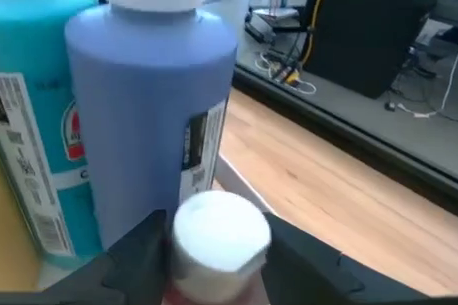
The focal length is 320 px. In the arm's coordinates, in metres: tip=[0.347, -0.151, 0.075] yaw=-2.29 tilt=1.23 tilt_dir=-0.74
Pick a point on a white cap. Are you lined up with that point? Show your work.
White cap: at (218, 239)
Going straight down, the gripper lands at: (217, 237)
Gap right in the picture ≈ -0.002 m
Gap up in the picture ≈ -0.014 m
Picture right, in the arm's axes = (cos(yaw), sin(yaw)) = (cos(-2.29), sin(-2.29)) = (-0.659, -0.752)
Picture up, in the arm's axes = (-sin(yaw), cos(yaw)) = (0.752, -0.659)
Move = gap right × picture right + gap up × picture up = -0.002 × (-0.659, -0.752) + (-0.014) × (0.752, -0.659) = (-0.009, 0.011) m
New position = tip + move = (0.347, -0.151) + (-0.009, 0.011) = (0.338, -0.140) m
Length of the move = √((-0.009)² + 0.011²) = 0.014 m
Lined up (within 0.02 m)? 0.014 < 0.02, so yes
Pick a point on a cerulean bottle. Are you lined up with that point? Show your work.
Cerulean bottle: at (33, 150)
Going straight down, the gripper lands at: (217, 237)
Gap right in the picture ≈ -0.067 m
Gap up in the picture ≈ 0.026 m
Picture right, in the arm's axes = (cos(yaw), sin(yaw)) = (cos(-2.29), sin(-2.29)) = (-0.659, -0.752)
Picture up, in the arm's axes = (-sin(yaw), cos(yaw)) = (0.752, -0.659)
Move = gap right × picture right + gap up × picture up = -0.067 × (-0.659, -0.752) + 0.026 × (0.752, -0.659) = (0.064, 0.033) m
New position = tip + move = (0.347, -0.151) + (0.064, 0.033) = (0.411, -0.118) m
Length of the move = √(0.064² + 0.033²) = 0.072 m
Lined up (within 0.02 m)? 0.072 ≥ 0.02, so no
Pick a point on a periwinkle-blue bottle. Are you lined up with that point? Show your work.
Periwinkle-blue bottle: at (154, 110)
Going straight down, the gripper lands at: (217, 237)
Gap right in the picture ≈ -0.021 m
Gap up in the picture ≈ 0.004 m
Picture right, in the arm's axes = (cos(yaw), sin(yaw)) = (cos(-2.29), sin(-2.29)) = (-0.659, -0.752)
Picture up, in the arm's axes = (-sin(yaw), cos(yaw)) = (0.752, -0.659)
Move = gap right × picture right + gap up × picture up = -0.021 × (-0.659, -0.752) + 0.004 × (0.752, -0.659) = (0.017, 0.013) m
New position = tip + move = (0.347, -0.151) + (0.017, 0.013) = (0.364, -0.138) m
Length of the move = √(0.017² + 0.013²) = 0.021 m
Lined up (within 0.02 m)? 0.021 ≥ 0.02, so no
